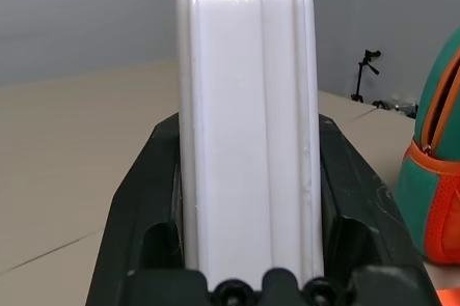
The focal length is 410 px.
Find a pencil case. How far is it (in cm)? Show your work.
Position in the image: (247, 95)
Endpoints: (180, 126), (317, 121)
Span in the image = sqrt((317 - 180)^2 + (126 - 121)^2) = 137 px
Real span ≈ 2.8 cm
Depth = focal length * real span / span in the image = 410 * 2.8 / 137 = 8.4 cm
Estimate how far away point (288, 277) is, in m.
0.064
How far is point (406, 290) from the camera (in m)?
0.060
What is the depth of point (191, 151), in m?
0.083
